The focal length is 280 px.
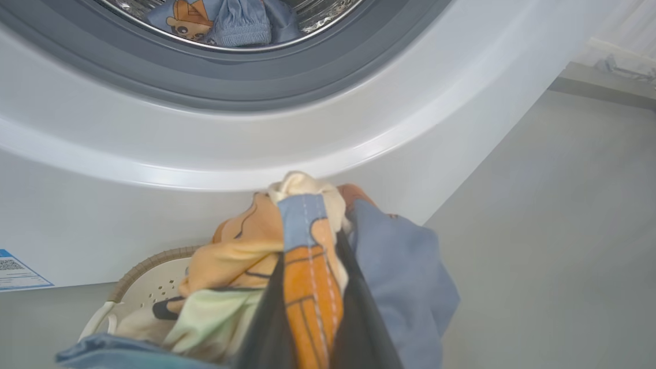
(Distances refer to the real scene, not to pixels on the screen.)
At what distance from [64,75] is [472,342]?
584 mm

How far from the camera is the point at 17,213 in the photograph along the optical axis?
0.720 feet

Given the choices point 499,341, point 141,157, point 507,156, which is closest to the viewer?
point 141,157

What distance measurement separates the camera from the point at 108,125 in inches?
7.90

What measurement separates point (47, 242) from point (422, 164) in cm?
38.4

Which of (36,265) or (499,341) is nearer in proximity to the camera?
(36,265)

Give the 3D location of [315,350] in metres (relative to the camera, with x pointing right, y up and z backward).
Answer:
(-0.003, -0.037, -0.064)

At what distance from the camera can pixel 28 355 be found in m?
0.318

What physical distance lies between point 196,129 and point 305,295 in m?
0.199

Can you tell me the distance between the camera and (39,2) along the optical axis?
0.138 meters

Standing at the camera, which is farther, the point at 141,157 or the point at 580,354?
the point at 580,354

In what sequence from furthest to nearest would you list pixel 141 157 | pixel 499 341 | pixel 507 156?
pixel 507 156 > pixel 499 341 > pixel 141 157

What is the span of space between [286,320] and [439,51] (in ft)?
0.752

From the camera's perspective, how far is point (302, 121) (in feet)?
0.804

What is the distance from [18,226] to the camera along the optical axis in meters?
0.231

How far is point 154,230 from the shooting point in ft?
0.933

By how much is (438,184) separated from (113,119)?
0.333m

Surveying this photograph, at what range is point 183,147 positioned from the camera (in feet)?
0.770

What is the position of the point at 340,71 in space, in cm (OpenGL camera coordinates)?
(0.9, 8.6, -21.4)

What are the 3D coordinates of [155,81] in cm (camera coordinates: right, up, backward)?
(-12.2, 7.3, -19.3)

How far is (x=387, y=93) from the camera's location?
0.797 ft

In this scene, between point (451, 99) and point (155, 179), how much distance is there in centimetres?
26.7

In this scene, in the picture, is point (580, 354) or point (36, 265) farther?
point (580, 354)
